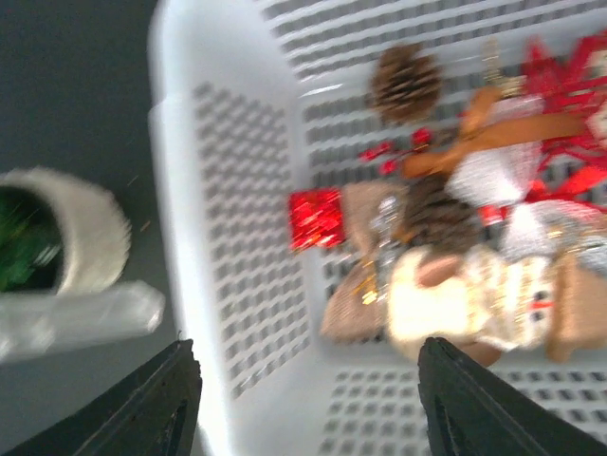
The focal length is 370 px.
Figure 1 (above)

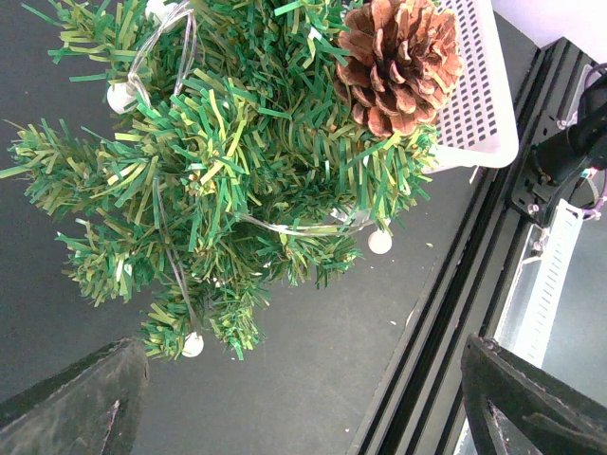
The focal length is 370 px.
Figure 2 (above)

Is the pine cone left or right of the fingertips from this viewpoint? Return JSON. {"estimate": "right"}
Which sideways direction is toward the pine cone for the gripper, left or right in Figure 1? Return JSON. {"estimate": "right"}
